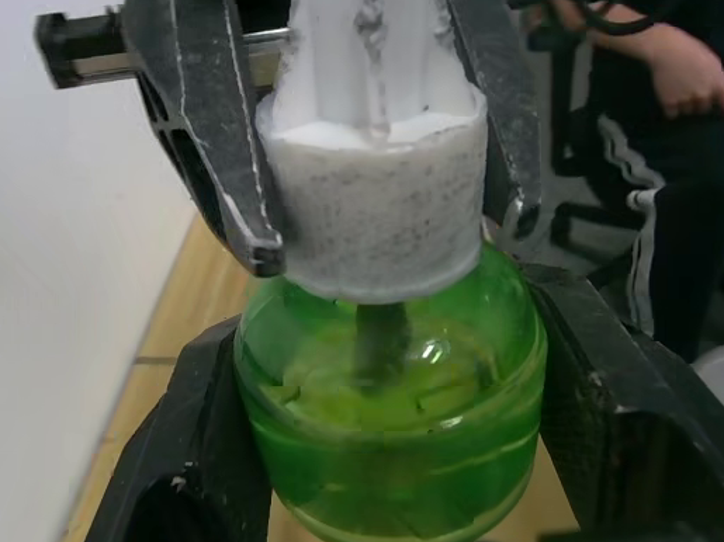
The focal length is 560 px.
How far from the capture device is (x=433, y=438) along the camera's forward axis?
0.217ft

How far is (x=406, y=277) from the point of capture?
0.060m

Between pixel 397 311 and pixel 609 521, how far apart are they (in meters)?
0.035

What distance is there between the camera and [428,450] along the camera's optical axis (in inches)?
2.62

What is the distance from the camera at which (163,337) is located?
453 millimetres

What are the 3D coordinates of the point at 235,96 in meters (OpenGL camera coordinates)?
(-0.015, 0.021, -0.064)

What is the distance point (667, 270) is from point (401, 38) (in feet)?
3.234

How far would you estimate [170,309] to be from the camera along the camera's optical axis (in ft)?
1.585

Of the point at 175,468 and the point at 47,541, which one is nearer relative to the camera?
the point at 175,468

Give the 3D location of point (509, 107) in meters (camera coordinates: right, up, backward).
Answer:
(0.018, 0.021, -0.070)

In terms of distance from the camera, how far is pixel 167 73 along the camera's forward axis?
0.065 m

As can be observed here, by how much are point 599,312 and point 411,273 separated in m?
0.030

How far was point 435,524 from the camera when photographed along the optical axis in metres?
0.072

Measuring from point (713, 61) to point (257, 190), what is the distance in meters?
1.010

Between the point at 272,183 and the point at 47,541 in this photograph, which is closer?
the point at 272,183

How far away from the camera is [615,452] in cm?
6.3

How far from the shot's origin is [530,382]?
0.227ft

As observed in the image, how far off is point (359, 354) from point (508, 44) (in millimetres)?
45

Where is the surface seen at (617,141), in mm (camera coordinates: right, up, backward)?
(418, 213, -918)
